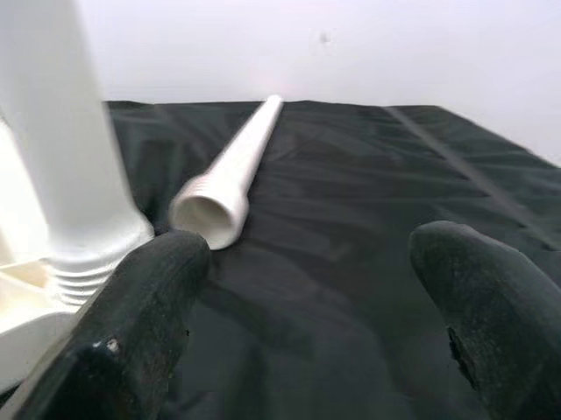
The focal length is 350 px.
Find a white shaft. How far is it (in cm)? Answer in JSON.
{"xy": [51, 108], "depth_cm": 13.2}
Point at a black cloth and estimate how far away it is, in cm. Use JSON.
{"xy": [316, 324], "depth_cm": 20.4}
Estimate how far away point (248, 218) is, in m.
0.291
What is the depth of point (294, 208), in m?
0.306
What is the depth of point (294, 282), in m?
0.232
